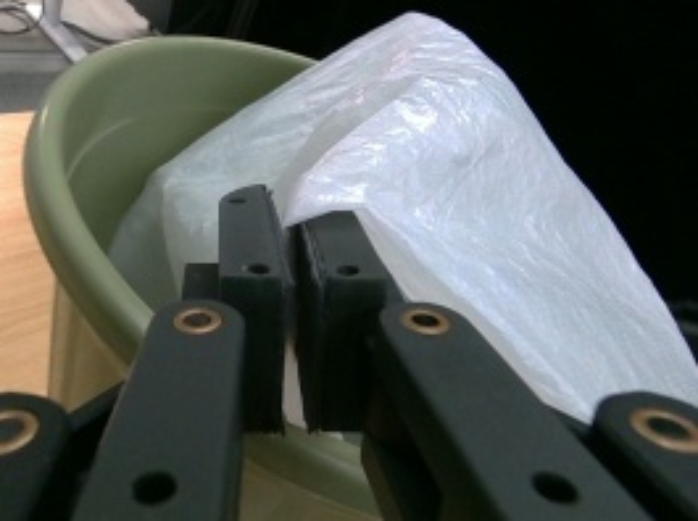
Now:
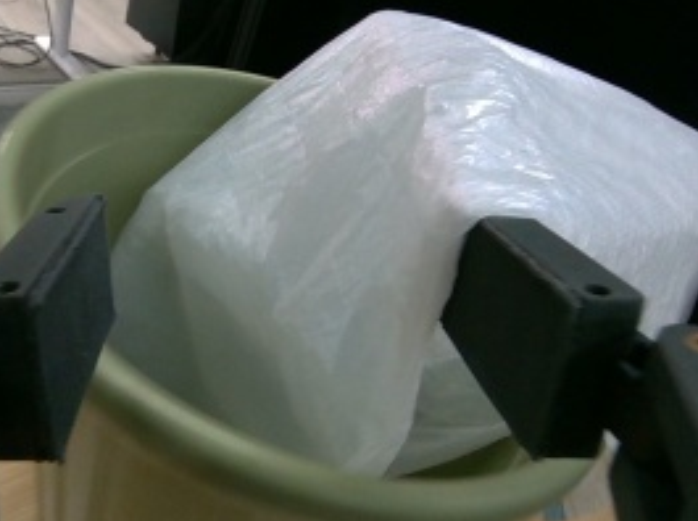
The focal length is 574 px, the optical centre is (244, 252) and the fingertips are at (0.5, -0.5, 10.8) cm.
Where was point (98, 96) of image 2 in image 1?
[134, 65]
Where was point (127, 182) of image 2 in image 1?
[139, 161]
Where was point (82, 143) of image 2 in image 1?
[114, 115]
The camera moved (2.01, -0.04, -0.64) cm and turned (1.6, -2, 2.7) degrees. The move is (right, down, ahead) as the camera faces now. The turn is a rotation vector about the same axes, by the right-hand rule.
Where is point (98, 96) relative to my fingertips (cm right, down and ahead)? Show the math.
In image 1: (134, 65)
Lens distortion: small
Without the rotation = (134, 65) rotated by (-1.6, 2, -2.7) degrees = (147, 88)
Shift in x = 147 - 98 = 49 px
Pixels from centre = 147 - 244 = -97 px
Depth = (focal length × move right - pixels from centre × move ahead) / shift = (574 × 2.01 - (-97) × (-0.64)) / 49 = (1153.74 - 62.08) / 49 = 1091.66 / 49 = 22.3 cm
Right of the camera = (x - centre x) × depth / focal length = (98 - 244) × 22.3 / 574 = -5.7 cm
Down from the camera = (y - centre y) × depth / focal length = (96 - 252) × 22.3 / 574 = -6.1 cm
Offset = (right, down, depth) - fingertips = (-5.7, -6.1, 22.3) - (0.5, -0.5, 10.8) = (-6.2, -5.6, 11.5) cm
Between the fingers? no
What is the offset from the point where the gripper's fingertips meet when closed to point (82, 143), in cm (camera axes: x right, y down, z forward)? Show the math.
In image 1: (114, 115)
Lens distortion: small
Without the rotation = (114, 115) rotated by (-1.6, 2, -2.7) degrees = (130, 138)
Shift in x = 130 - 82 = 48 px
Pixels from centre = 130 - 244 = -114 px
Depth = (focal length × move right - pixels from centre × move ahead) / shift = (574 × 2.01 - (-114) × (-0.64)) / 48 = (1153.74 - 72.96) / 48 = 1080.78 / 48 = 22.5 cm
Right of the camera = (x - centre x) × depth / focal length = (82 - 244) × 22.5 / 574 = -6.4 cm
Down from the camera = (y - centre y) × depth / focal length = (143 - 252) × 22.5 / 574 = -4.3 cm
Offset = (right, down, depth) - fingertips = (-6.4, -4.3, 22.5) - (0.5, -0.5, 10.8) = (-6.9, -3.8, 11.7) cm
Between the fingers? no
